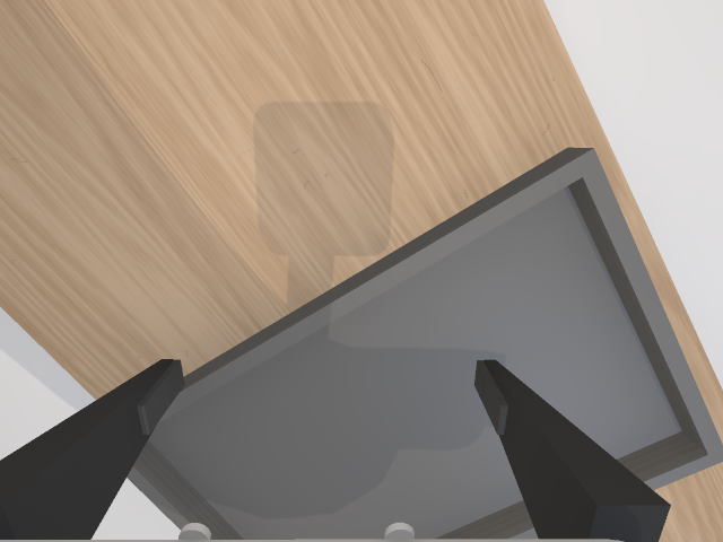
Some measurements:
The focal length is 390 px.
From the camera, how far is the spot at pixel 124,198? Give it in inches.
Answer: approximately 5.1 in
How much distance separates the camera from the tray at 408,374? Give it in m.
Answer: approximately 0.146 m
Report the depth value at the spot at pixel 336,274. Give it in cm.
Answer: approximately 13.8 cm
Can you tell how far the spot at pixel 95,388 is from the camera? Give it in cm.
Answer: approximately 15.4 cm
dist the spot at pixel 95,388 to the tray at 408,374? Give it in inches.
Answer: approximately 4.8 in
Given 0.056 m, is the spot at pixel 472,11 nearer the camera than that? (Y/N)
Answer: N
